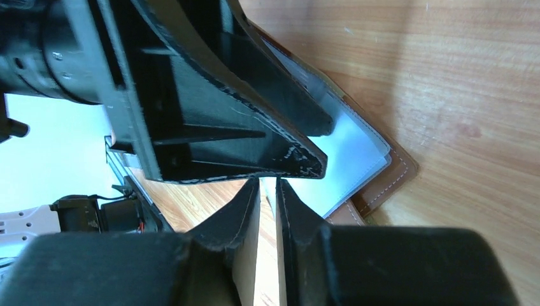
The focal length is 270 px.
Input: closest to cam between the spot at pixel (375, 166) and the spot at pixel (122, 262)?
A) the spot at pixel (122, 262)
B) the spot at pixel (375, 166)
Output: A
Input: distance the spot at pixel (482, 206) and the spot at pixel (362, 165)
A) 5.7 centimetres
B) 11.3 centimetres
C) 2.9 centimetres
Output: A
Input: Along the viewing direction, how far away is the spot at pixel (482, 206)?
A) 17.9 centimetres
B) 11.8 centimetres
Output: B
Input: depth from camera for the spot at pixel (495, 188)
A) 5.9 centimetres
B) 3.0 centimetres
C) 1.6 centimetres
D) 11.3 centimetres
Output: D
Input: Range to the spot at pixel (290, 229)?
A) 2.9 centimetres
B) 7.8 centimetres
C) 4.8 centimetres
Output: B
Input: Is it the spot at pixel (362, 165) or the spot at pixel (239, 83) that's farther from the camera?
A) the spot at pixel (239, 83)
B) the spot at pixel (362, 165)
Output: B
